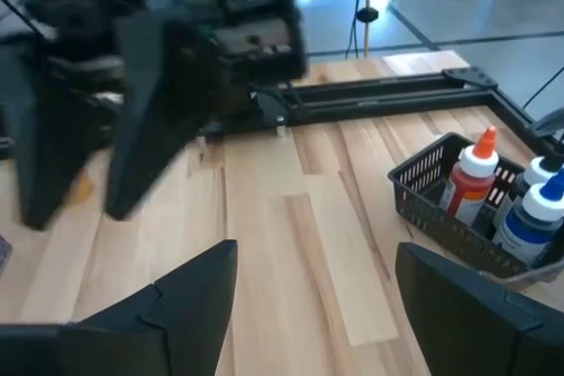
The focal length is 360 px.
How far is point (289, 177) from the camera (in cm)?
42.9
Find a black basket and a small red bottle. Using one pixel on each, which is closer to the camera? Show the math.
Black basket: at (419, 177), depth ≈ 38.6 cm
Small red bottle: at (472, 178), depth ≈ 30.1 cm
Compare the depths: 30.1 < 38.6
Answer: small red bottle
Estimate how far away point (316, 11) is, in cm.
305.2
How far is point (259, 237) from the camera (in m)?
0.366
